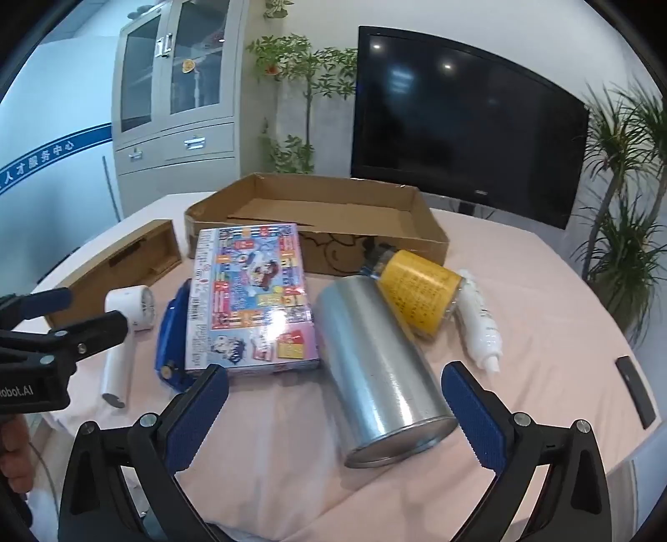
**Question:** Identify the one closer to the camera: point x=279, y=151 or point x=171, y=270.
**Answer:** Point x=171, y=270

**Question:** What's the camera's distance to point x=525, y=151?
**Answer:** 766 mm

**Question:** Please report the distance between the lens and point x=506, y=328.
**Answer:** 311 mm

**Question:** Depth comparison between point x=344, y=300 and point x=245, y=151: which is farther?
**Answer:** Point x=245, y=151

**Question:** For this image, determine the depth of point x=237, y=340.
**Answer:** 225 mm

